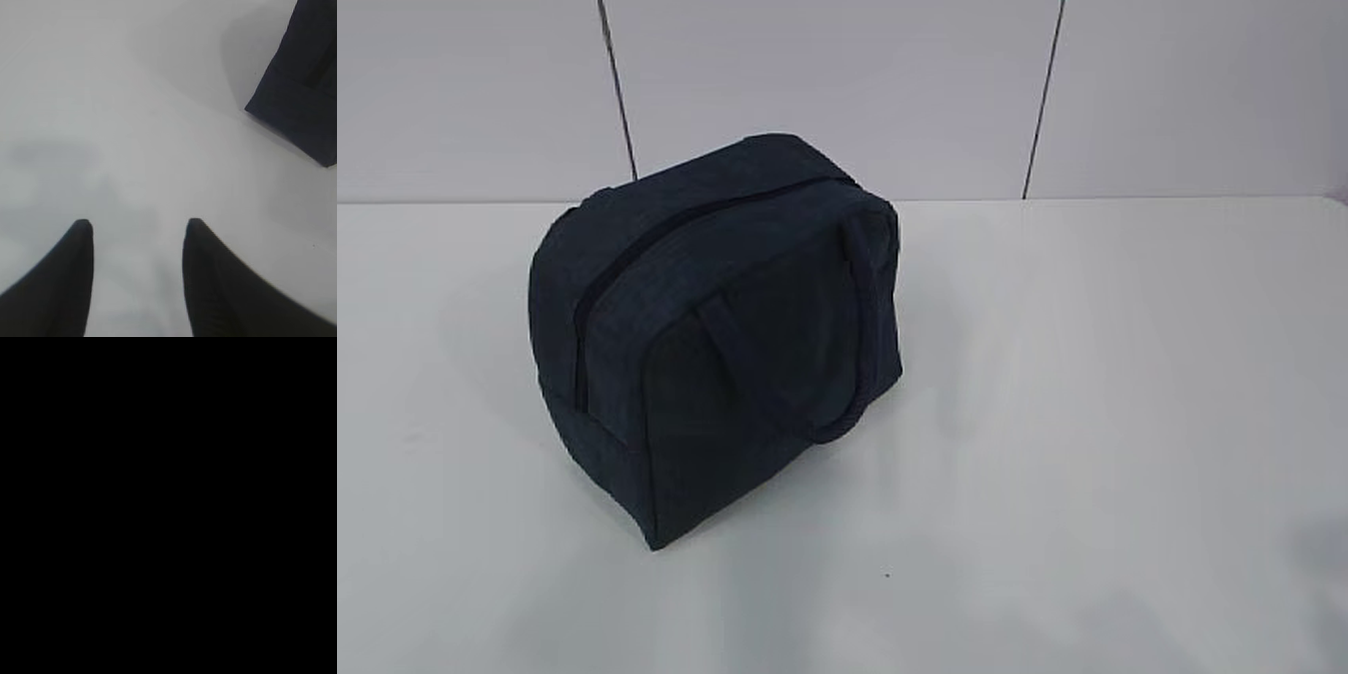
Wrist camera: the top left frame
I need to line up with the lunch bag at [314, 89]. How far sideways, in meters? 0.180m right.
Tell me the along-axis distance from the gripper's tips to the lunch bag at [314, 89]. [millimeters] Still 265mm.
